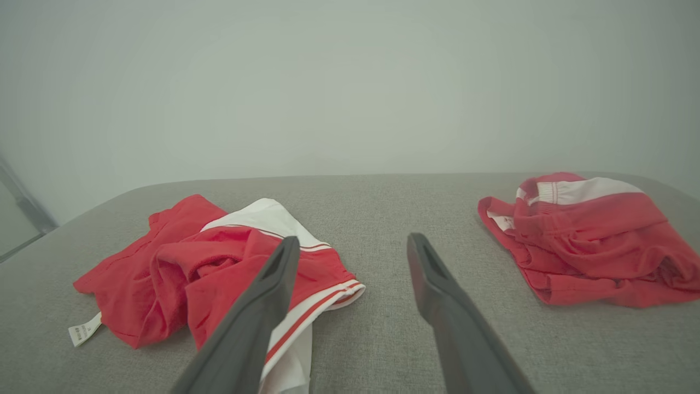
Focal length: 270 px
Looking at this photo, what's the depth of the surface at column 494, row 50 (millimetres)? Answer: 506
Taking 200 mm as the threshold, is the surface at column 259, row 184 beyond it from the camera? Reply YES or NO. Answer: YES
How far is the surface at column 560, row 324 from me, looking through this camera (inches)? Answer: 8.3
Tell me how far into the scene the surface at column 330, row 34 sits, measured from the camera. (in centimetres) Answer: 55.4
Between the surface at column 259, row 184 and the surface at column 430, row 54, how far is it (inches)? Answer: 16.7
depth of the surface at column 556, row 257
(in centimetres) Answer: 24.3
